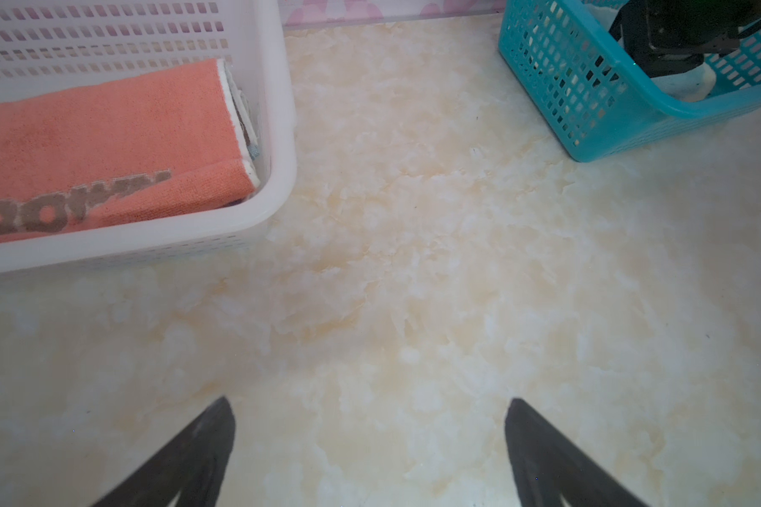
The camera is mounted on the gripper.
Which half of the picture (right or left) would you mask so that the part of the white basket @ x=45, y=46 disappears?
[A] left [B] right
A
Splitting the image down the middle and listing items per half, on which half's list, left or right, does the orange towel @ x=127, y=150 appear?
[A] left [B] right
A
